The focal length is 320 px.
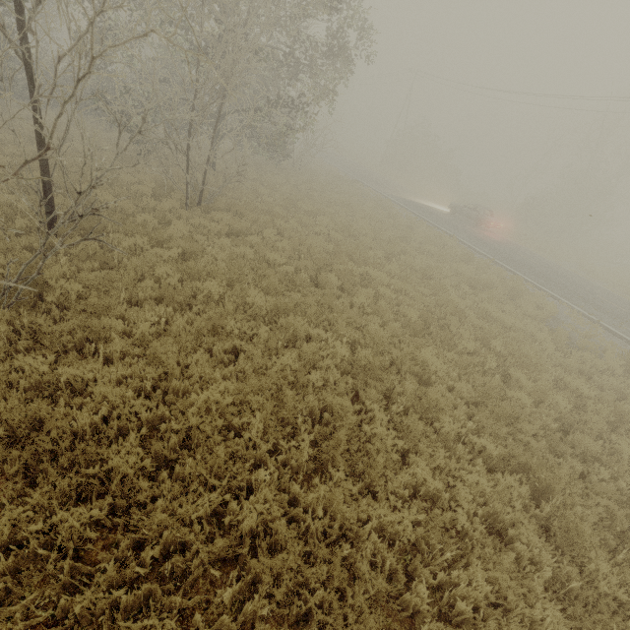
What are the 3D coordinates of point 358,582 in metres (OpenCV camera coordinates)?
(0.52, 3.15, 3.71)

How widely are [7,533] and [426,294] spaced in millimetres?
10750

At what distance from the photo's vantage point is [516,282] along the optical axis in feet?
42.5

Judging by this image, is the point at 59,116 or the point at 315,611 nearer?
the point at 315,611

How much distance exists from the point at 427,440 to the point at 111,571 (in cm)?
440

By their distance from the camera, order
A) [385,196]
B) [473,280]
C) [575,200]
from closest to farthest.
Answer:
1. [473,280]
2. [385,196]
3. [575,200]

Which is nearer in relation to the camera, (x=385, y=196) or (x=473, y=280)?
(x=473, y=280)

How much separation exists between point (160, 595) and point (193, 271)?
6.08m

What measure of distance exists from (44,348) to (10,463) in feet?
7.06

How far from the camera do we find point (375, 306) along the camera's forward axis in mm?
8484

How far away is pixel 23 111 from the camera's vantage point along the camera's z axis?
670 inches

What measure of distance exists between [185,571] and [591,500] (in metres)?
6.12

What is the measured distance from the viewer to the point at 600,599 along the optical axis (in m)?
3.74

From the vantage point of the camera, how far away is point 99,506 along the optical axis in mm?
3434

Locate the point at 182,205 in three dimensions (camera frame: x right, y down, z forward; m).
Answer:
(-4.85, -4.02, 11.55)

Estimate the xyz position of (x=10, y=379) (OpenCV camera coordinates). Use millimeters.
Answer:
(-4205, 890, 4348)

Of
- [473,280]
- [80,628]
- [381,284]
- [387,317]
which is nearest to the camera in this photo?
[80,628]

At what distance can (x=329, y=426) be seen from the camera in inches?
191

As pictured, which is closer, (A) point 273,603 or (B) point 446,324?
(A) point 273,603

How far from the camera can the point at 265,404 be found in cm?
504

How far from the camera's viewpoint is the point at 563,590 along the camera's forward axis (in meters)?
3.93

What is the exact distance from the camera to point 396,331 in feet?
25.9

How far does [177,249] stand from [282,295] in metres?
3.36
